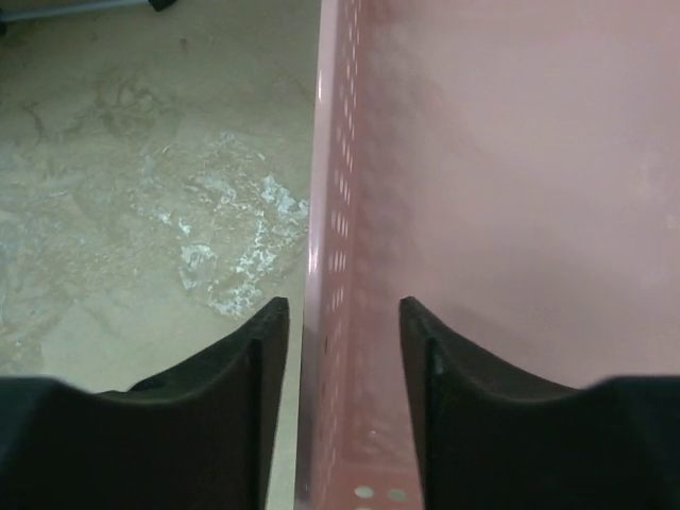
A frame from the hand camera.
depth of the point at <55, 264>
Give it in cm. 21.9cm
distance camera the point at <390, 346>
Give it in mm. 205mm
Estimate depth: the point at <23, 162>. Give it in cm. 22.0cm
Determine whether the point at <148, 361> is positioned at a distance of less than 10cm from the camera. No
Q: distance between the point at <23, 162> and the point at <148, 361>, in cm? 12.6cm
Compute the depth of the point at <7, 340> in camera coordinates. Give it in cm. 22.0cm
